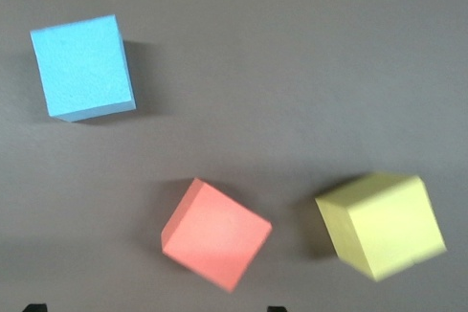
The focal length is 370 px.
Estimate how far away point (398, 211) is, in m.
0.287
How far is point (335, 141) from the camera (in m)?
0.338
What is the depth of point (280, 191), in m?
0.341
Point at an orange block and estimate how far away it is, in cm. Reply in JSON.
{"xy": [215, 234], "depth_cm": 28.2}
